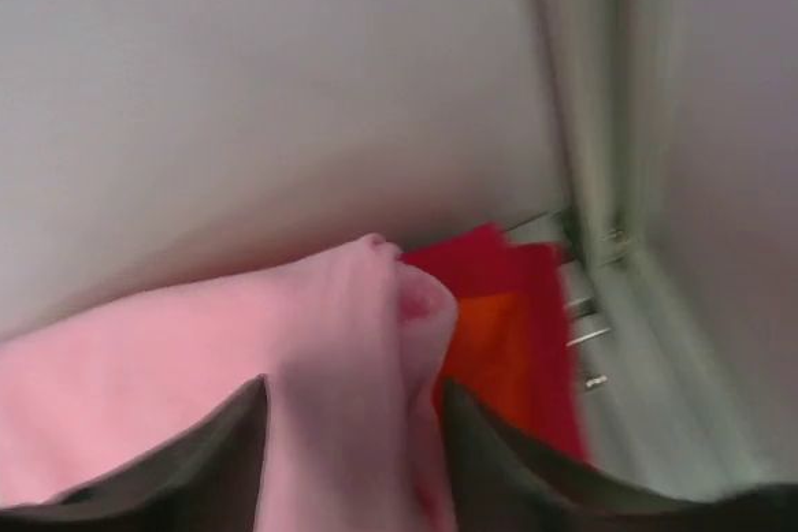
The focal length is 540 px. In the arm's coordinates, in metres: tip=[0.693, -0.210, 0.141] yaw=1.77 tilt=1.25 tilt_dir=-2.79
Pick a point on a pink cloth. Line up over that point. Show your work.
Pink cloth: at (344, 326)
Where the gripper would land: (364, 399)
Offset right in the picture ~ -0.004 m
Offset up in the picture ~ 0.021 m
Picture right, in the arm's axes = (cos(yaw), sin(yaw)) = (cos(1.77), sin(1.77)) = (-0.198, 0.980)
Picture up, in the arm's axes = (-sin(yaw), cos(yaw)) = (-0.980, -0.198)
Move = offset right * picture right + offset up * picture up = -0.004 * (-0.198, 0.980) + 0.021 * (-0.980, -0.198) = (-0.020, -0.008) m
Target = tip + move = (0.693, -0.210) + (-0.020, -0.008) = (0.673, -0.218) m
Length of the move = sqrt((-0.020)**2 + (-0.008)**2) = 0.022 m
Already lined up (within 0.02 m)? 0.022 >= 0.02, so no
